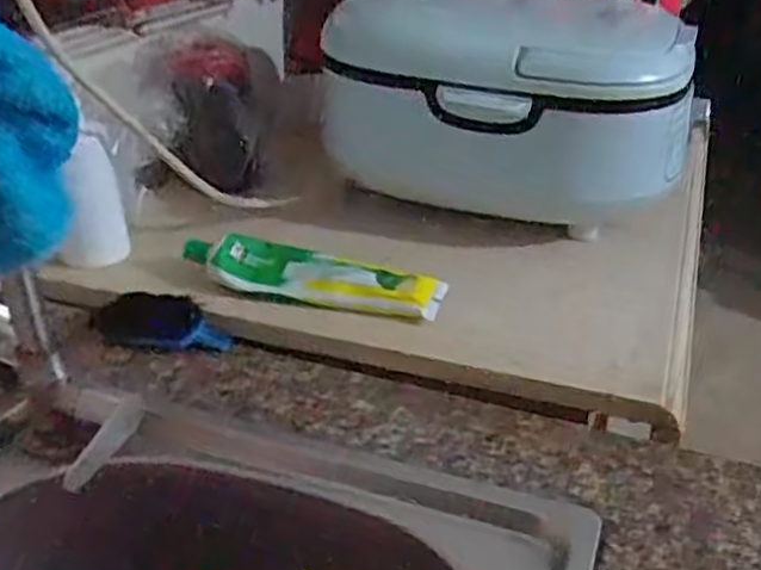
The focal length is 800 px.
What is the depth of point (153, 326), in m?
0.561
